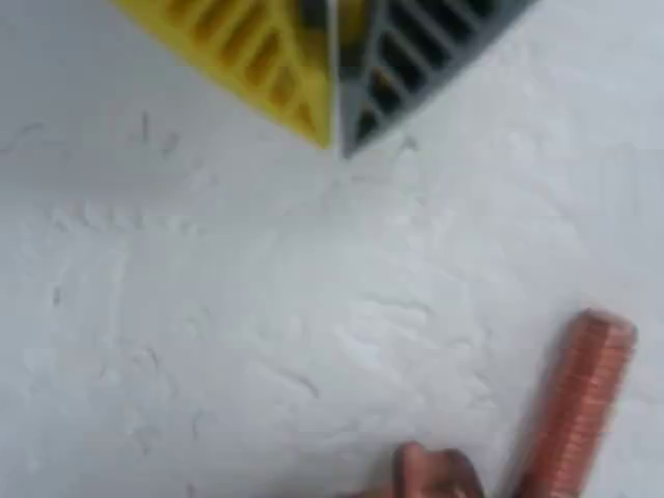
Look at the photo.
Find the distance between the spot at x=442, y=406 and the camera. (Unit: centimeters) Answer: 14
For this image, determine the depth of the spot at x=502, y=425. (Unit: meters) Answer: 0.14
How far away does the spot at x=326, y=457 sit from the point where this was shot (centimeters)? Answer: 14
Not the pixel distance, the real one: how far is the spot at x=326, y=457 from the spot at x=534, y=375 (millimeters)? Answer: 68
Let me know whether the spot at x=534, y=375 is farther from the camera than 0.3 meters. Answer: nope
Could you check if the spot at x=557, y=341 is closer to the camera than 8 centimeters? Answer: nope
